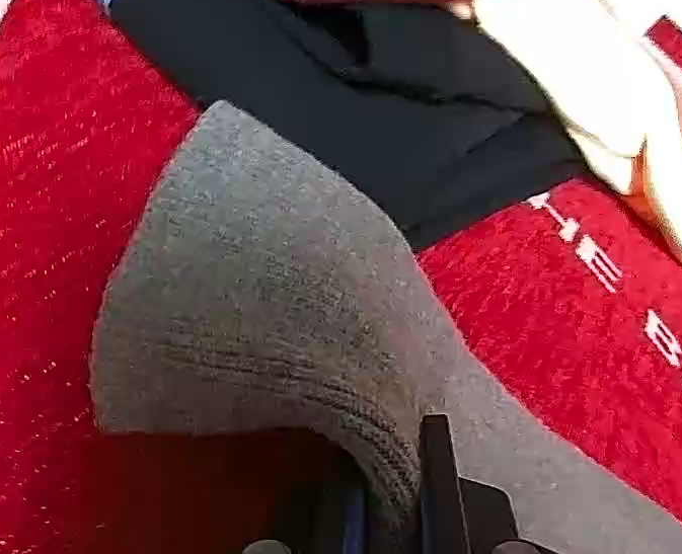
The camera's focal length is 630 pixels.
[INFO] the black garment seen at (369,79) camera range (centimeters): 22
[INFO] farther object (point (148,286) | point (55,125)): point (55,125)
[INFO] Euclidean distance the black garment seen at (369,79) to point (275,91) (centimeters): 4
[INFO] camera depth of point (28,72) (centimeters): 20
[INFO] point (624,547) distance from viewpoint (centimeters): 15
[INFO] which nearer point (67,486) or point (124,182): point (67,486)
